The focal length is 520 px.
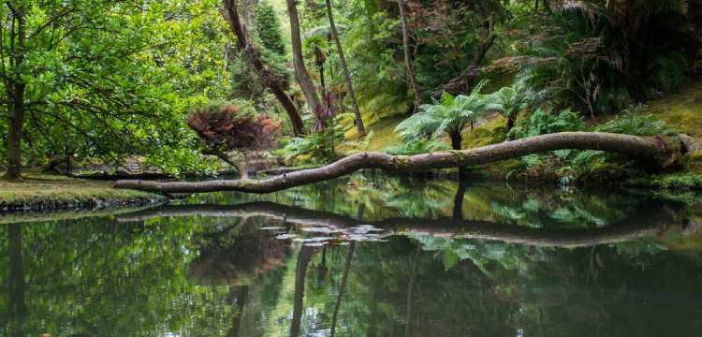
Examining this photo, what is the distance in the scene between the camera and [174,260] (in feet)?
11.6

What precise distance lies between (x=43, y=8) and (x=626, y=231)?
6.89m

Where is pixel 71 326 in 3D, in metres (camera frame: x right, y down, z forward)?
(-1.14, 0.64, 2.13)

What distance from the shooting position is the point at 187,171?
8.50 metres

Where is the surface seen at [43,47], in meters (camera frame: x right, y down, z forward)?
(-3.90, -1.54, 6.62)

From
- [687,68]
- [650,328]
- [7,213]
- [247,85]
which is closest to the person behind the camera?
[650,328]

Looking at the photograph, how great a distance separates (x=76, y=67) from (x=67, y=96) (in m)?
0.66

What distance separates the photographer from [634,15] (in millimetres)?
8383

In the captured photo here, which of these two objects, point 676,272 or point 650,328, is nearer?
point 650,328

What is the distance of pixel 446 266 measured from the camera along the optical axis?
10.5 ft

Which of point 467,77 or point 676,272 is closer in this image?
point 676,272

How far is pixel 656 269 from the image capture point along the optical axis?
300cm

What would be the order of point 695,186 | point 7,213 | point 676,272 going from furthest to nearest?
point 695,186 → point 7,213 → point 676,272

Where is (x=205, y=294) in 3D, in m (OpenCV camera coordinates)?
(-0.75, 0.65, 2.69)

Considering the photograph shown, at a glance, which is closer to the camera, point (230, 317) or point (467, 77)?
point (230, 317)

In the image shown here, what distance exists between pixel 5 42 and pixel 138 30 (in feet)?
5.43

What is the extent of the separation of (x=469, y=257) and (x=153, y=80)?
5.17 metres

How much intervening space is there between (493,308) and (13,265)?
2.99 metres

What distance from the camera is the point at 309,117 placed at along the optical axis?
19.7m

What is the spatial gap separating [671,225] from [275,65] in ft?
76.9

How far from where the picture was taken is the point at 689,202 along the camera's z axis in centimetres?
591

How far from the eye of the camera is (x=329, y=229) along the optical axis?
4770 millimetres

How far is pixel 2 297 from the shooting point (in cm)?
256
